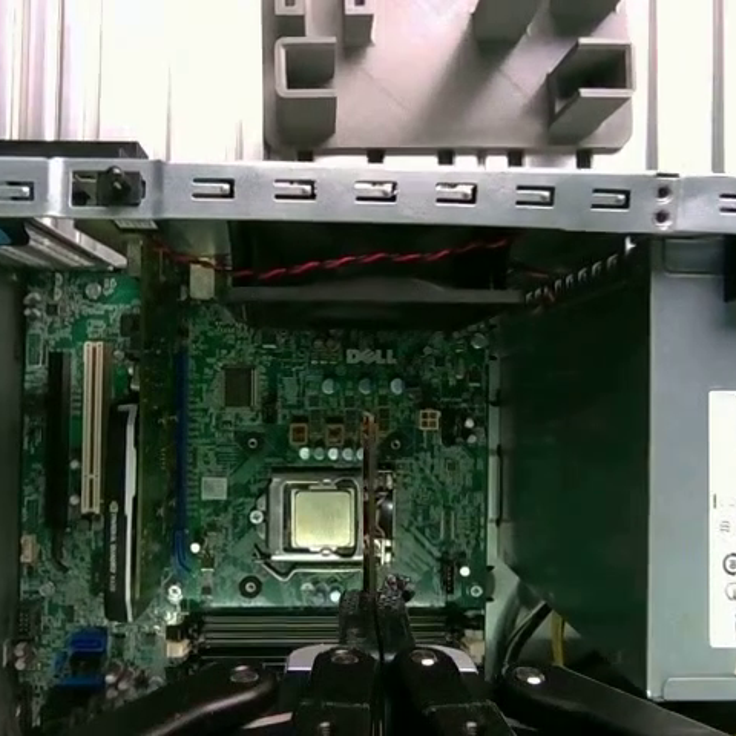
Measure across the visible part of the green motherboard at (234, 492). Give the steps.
Real size ≈ 24.2 cm
Edges: (22, 492), (485, 492)
Apparent size = 485 - 22 = 463 px
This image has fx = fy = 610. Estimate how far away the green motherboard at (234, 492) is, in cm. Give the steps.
Distance from the camera = focal length × real size / apparent size = 610 × 24.2 / 463 = 31.9 cm
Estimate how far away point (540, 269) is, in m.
0.244
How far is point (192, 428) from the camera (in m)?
0.318
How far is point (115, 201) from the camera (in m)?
0.163
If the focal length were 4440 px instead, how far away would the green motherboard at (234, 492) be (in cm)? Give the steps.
Distance from the camera = focal length × real size / apparent size = 4440 × 24.2 / 463 = 232.1 cm
